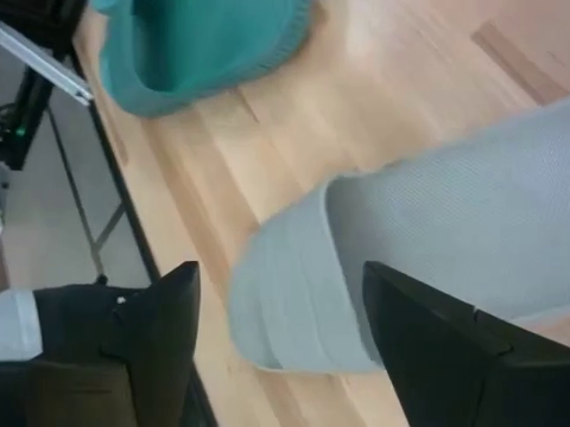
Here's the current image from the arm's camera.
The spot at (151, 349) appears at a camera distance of 6.2 centimetres.
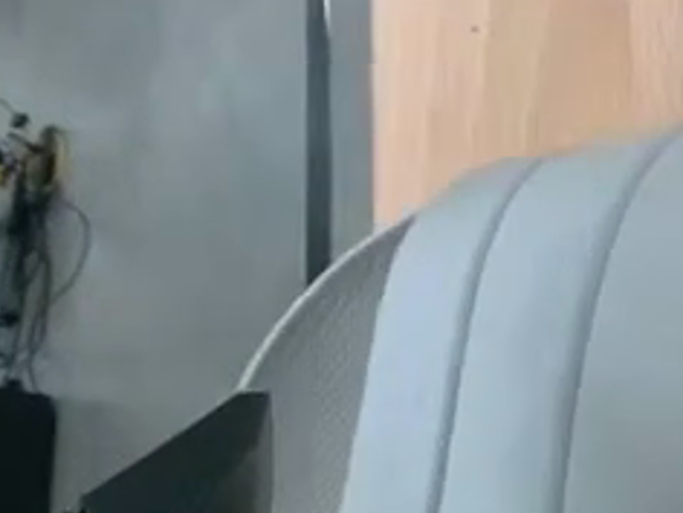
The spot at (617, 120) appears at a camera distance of 19.6 centimetres.
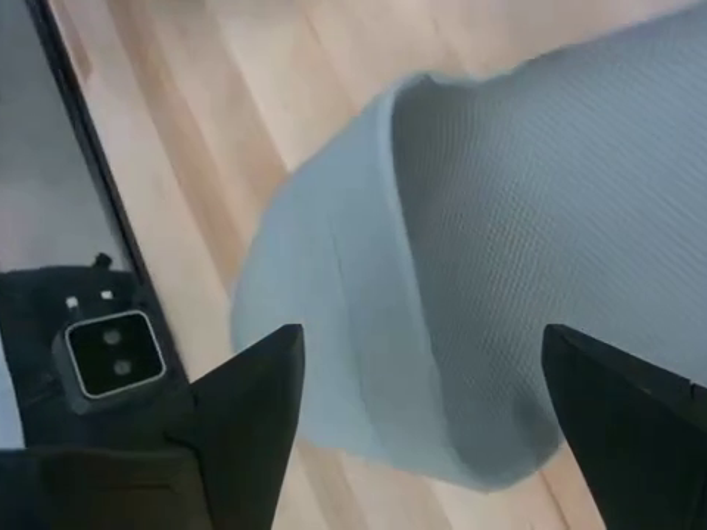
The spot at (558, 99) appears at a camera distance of 11.2 centimetres.
